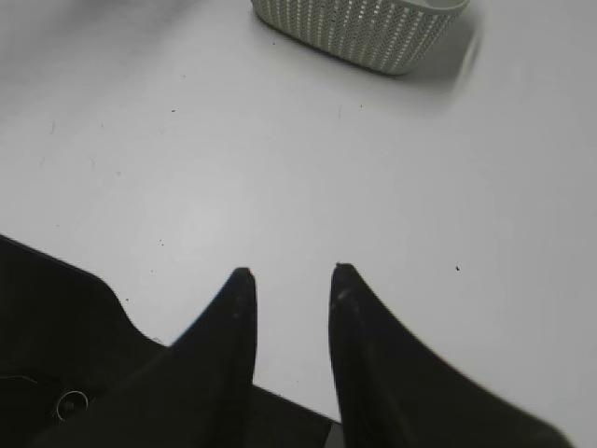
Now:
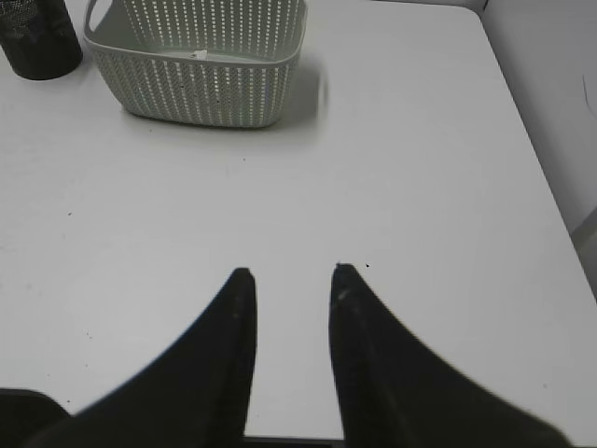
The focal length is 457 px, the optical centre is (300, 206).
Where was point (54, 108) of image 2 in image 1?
out of view
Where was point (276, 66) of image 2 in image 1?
[436, 13]
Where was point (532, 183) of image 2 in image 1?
out of view
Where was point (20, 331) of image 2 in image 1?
[99, 216]
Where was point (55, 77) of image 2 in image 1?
out of view
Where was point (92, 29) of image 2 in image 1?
out of view
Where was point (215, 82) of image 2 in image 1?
[361, 12]
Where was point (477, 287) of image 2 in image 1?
[572, 335]
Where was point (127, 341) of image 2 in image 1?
[194, 260]
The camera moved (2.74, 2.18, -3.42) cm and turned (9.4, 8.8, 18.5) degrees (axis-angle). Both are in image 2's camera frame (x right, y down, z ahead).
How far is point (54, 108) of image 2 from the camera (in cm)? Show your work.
Same point in image 1: out of view, so can't triangulate
Estimated depth ≈ 48.6 cm
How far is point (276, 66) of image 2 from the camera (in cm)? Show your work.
Same point in image 1: (436, 13)
Lens distortion: small
With the camera's turn undone = (436, 13) rotated by (-9.4, -8.8, -18.5) degrees = (307, 79)
Parallax in x = 307 - 276 = 31 px
Pixels from centre = 307 - 300 = 7 px
Depth = (focal length * move right - pixels from centre * move ahead) / parallax = (457 * 2.74 - 7 * (-3.42)) / 31 = (1252.18 - (-23.94)) / 31 = 1276.12 / 31 = 41.2 cm
